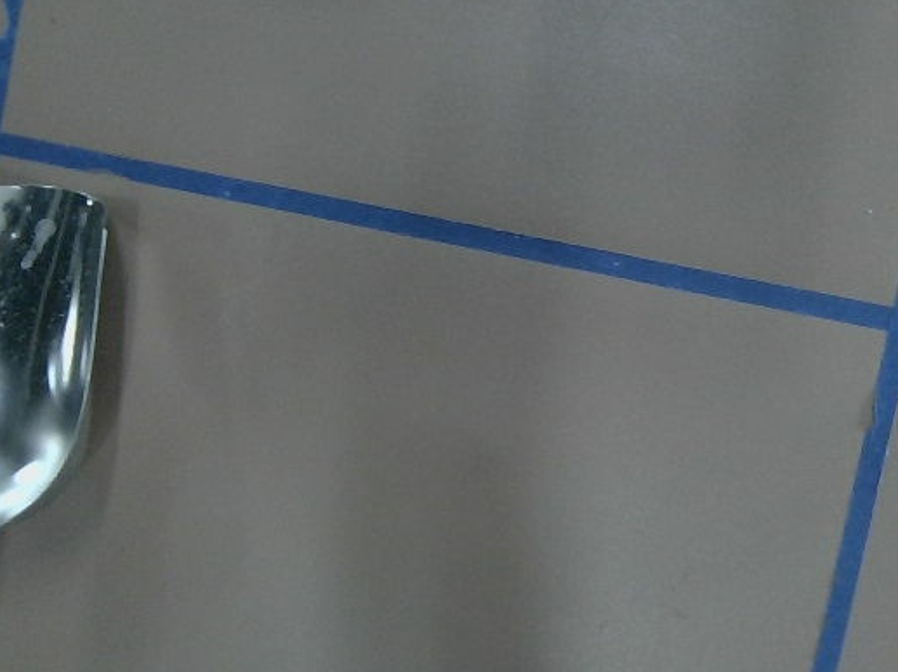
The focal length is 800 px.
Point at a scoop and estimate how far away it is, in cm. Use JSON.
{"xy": [30, 242], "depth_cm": 34.4}
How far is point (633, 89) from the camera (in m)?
0.335
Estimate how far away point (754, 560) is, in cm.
33.8
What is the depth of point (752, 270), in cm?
33.4
